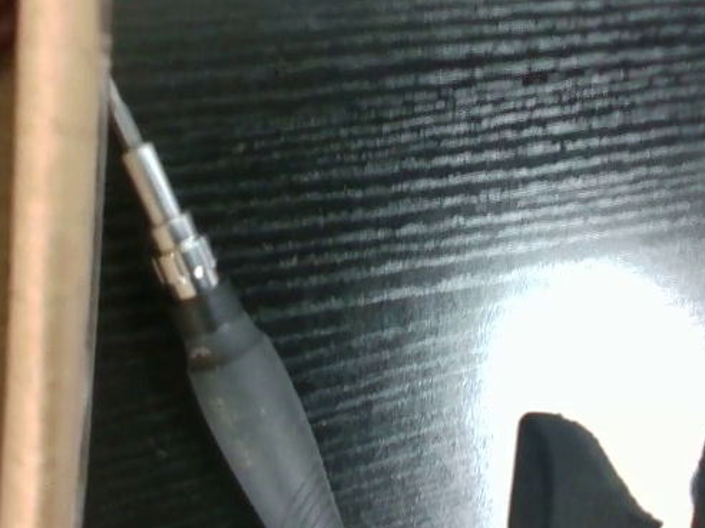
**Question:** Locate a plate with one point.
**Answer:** No plate in view, so I can't say.

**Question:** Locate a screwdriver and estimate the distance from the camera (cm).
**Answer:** 242,401, 19 cm

